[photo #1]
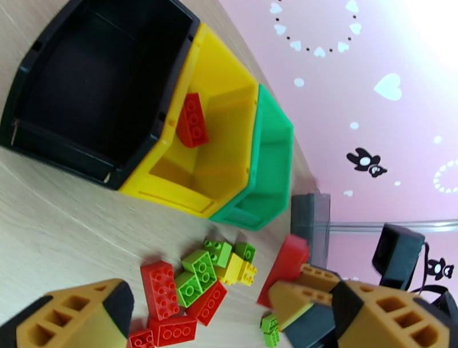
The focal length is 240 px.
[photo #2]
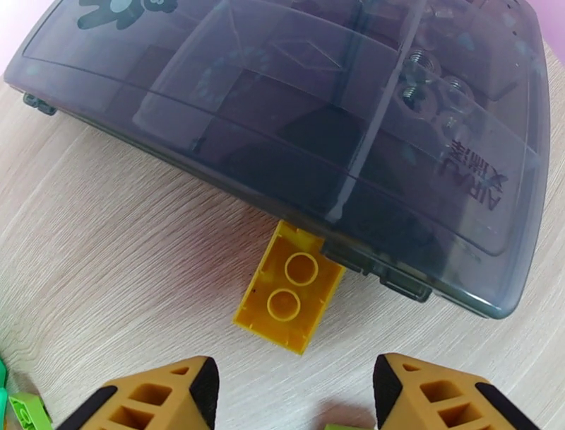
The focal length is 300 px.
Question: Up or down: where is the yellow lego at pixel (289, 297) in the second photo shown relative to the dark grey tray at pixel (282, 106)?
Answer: down

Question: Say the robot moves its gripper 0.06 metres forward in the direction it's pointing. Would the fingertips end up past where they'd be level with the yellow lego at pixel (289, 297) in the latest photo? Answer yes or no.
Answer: yes

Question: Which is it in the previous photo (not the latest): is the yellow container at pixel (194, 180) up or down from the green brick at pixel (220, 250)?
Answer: up

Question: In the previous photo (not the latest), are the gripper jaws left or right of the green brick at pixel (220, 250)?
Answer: right

